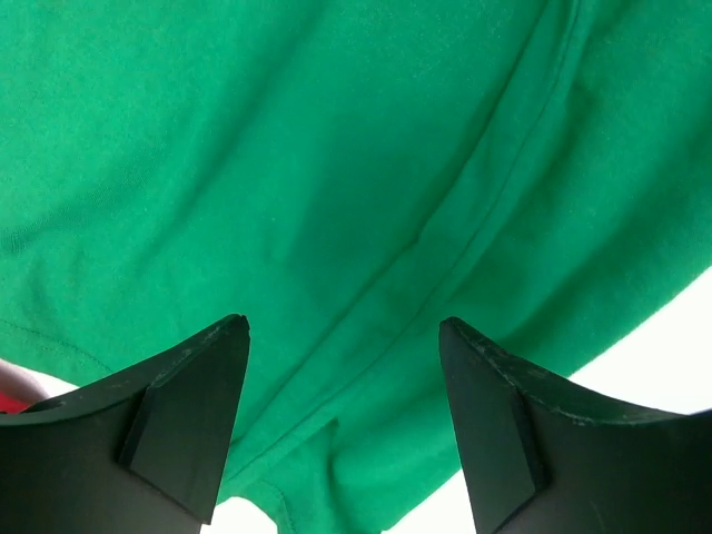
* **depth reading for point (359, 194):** 15.4 cm
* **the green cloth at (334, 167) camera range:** 15.3 cm
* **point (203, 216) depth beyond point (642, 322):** 3.3 cm
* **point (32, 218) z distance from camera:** 19.5 cm
